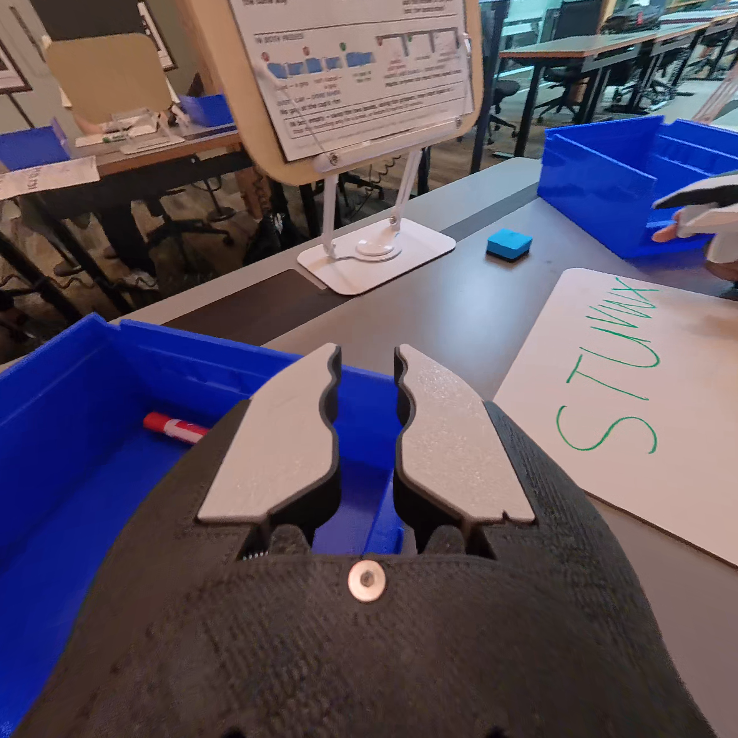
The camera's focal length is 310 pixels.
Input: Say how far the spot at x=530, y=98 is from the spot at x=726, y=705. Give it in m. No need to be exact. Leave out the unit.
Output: 3.77
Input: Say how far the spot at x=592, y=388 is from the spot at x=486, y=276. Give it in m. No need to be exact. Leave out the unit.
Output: 0.21
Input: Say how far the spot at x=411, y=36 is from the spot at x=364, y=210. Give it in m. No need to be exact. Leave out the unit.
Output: 2.36
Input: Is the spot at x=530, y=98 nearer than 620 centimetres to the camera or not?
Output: yes
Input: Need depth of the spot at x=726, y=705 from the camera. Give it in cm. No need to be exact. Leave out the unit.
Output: 16
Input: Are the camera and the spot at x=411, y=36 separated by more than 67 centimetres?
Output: no
